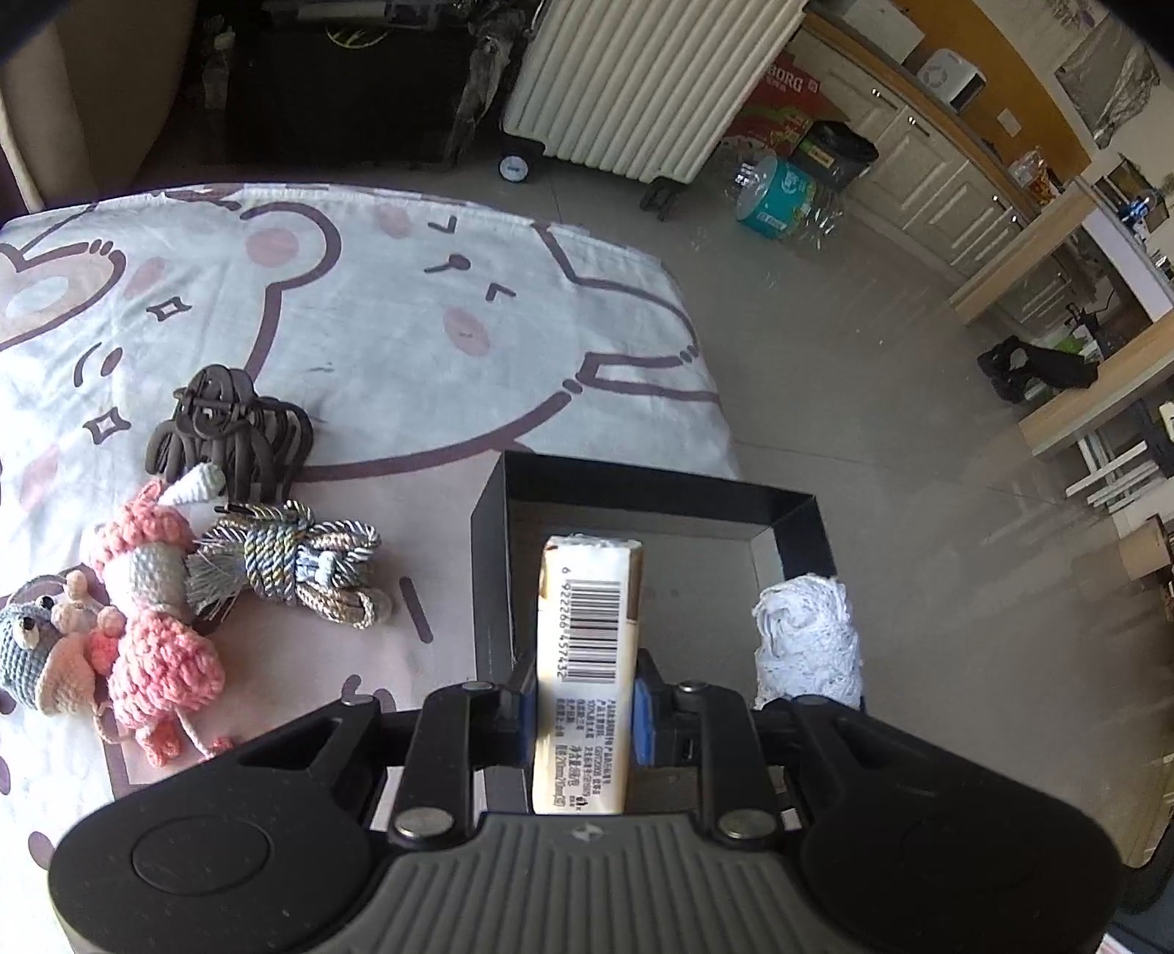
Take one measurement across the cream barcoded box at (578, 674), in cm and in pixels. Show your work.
Physical size ≈ 2.3 cm
Opposite edges: (537, 673), (634, 677)
Size in pixels = √((634 − 537)² + (677 − 673)²) = 97 px
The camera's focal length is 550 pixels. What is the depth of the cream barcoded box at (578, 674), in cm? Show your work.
Depth = focal length × physical size / size in pixels = 550 × 2.3 / 97 = 13.0 cm
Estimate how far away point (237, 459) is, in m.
0.23
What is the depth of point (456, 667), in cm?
26.0
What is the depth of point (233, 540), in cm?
21.3
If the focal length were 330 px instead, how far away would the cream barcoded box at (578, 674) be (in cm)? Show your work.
Depth = focal length × physical size / size in pixels = 330 × 2.3 / 97 = 7.8 cm
